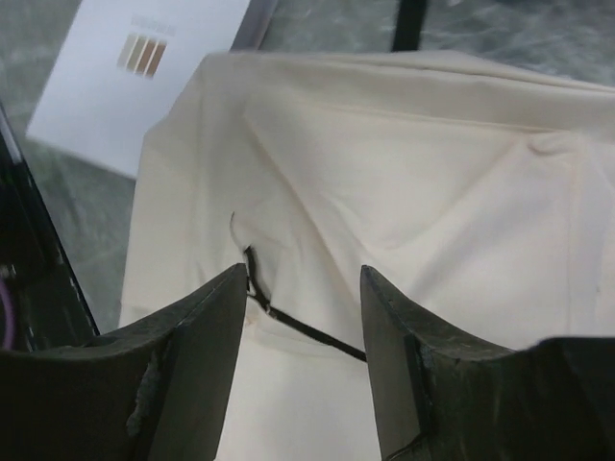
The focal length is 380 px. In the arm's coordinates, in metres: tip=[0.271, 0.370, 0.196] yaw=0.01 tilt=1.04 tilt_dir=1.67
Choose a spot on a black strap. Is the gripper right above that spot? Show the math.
Black strap: at (410, 14)
Where the gripper would land: (329, 280)
Offset right in the image: about 0.065 m
Offset up in the image: about 0.239 m
Image right, in the arm's axes = (cos(yaw), sin(yaw)) = (cos(0.01), sin(0.01)) = (1.000, 0.010)
Image up, in the arm's axes = (-sin(yaw), cos(yaw)) = (-0.010, 1.000)
Move = offset right * image right + offset up * image up = 0.065 * (1.000, 0.010) + 0.239 * (-0.010, 1.000) = (0.063, 0.240) m
Goal = tip + move = (0.271, 0.370) + (0.063, 0.240) = (0.334, 0.610) m
Distance to move = sqrt(0.063^2 + 0.240^2) = 0.248 m
Lined up (within 0.02 m)? 0.248 >= 0.02, so no
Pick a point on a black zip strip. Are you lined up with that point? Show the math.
Black zip strip: at (276, 314)
Where the gripper would land: (329, 280)
Offset right in the image: about -0.033 m
Offset up in the image: about -0.021 m
Image right, in the arm's axes = (cos(yaw), sin(yaw)) = (cos(0.01), sin(0.01)) = (1.000, 0.010)
Image up, in the arm's axes = (-sin(yaw), cos(yaw)) = (-0.010, 1.000)
Move = offset right * image right + offset up * image up = -0.033 * (1.000, 0.010) + (-0.021) * (-0.010, 1.000) = (-0.033, -0.021) m
Goal = tip + move = (0.271, 0.370) + (-0.033, -0.021) = (0.238, 0.349) m
Distance to move = sqrt((-0.033)^2 + (-0.021)^2) = 0.039 m
Lined up (within 0.02 m)? 0.039 >= 0.02, so no
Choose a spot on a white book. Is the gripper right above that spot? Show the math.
White book: at (131, 53)
Where the gripper would land: (329, 280)
Offset right in the image: about -0.176 m
Offset up in the image: about 0.196 m
Image right, in the arm's axes = (cos(yaw), sin(yaw)) = (cos(0.01), sin(0.01)) = (1.000, 0.010)
Image up, in the arm's axes = (-sin(yaw), cos(yaw)) = (-0.010, 1.000)
Move = offset right * image right + offset up * image up = -0.176 * (1.000, 0.010) + 0.196 * (-0.010, 1.000) = (-0.178, 0.194) m
Goal = tip + move = (0.271, 0.370) + (-0.178, 0.194) = (0.093, 0.564) m
Distance to move = sqrt((-0.178)^2 + 0.194^2) = 0.263 m
Lined up (within 0.02 m)? 0.263 >= 0.02, so no
